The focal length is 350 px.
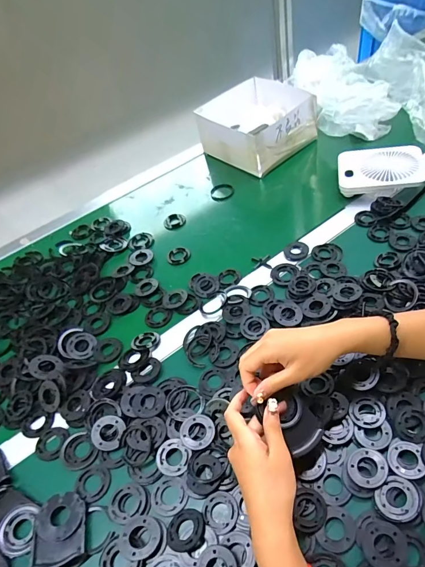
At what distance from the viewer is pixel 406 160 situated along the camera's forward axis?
690 millimetres

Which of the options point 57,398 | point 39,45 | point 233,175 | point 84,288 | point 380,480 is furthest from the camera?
point 39,45

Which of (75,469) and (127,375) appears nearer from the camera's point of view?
(75,469)

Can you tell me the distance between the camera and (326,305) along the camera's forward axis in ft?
1.695

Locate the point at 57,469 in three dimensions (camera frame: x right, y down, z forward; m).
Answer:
(-0.195, 0.241, 0.453)

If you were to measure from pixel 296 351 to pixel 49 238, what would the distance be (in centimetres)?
64.0

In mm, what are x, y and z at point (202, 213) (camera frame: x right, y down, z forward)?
(-13, -138, 782)

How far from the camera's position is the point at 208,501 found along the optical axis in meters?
0.382

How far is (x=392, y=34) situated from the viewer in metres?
0.918

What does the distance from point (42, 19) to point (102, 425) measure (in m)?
1.524

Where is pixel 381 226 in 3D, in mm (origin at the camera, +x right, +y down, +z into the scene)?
(311, -101, 625)

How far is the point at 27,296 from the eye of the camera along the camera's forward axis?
69.3 centimetres

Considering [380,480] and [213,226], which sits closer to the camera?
[380,480]

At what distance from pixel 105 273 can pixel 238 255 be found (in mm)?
249

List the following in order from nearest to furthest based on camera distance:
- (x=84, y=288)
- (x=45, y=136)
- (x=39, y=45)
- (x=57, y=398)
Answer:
(x=57, y=398) < (x=84, y=288) < (x=39, y=45) < (x=45, y=136)

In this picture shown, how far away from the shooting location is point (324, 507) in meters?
0.343

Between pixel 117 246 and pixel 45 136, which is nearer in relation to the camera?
pixel 117 246

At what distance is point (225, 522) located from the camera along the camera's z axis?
0.361 m

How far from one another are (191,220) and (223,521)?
0.569 meters

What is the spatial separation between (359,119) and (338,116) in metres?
0.048

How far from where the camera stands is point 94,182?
1895mm

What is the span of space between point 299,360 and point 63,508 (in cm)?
33.2

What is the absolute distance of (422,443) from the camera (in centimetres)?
35.5
